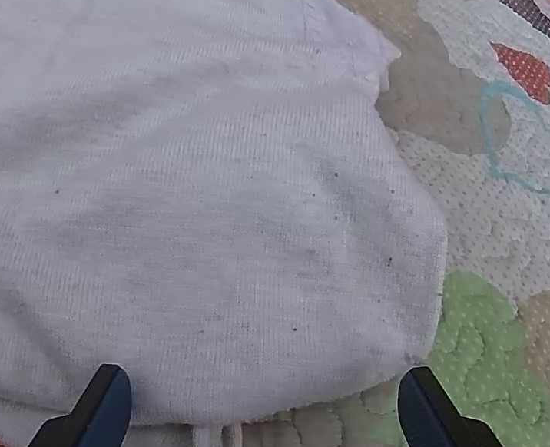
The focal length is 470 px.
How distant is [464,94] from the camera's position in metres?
0.270

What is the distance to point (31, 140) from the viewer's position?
0.134 meters

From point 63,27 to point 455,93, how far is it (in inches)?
8.68

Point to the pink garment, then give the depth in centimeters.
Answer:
(104, 196), 13.1 centimeters

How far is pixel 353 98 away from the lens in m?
0.155

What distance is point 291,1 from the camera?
0.211m

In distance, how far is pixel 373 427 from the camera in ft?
0.468

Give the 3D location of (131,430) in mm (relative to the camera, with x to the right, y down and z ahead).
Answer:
(-40, 57, 117)

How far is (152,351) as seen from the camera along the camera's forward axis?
11.8 centimetres

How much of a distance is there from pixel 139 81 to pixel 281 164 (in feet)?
0.188

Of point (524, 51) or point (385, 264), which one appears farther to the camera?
point (524, 51)

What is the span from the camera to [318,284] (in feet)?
0.434

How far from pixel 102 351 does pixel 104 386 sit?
0.022 m

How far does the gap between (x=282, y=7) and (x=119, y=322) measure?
162 millimetres

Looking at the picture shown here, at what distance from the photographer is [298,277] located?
13.2 centimetres

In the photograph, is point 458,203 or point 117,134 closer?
point 117,134

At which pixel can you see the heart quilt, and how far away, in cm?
(541, 372), 17.1 cm

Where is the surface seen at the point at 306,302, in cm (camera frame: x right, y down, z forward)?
(0.9, 2.2, 13.0)
